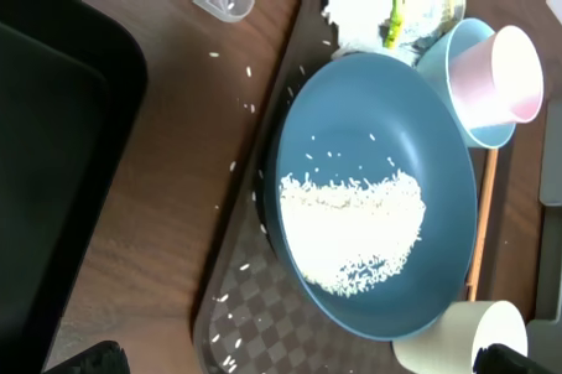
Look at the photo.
Bucketing x into two bins where bin 0 is the left half, which does the white cup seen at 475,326 fall in, column 1 or column 0? Answer: column 1
Would rotating the camera to the left push the black tray seen at 24,69 further from the centre of view? Answer: no
Which half of the photo should I crop off to remove the white cup, left or right? Answer: right
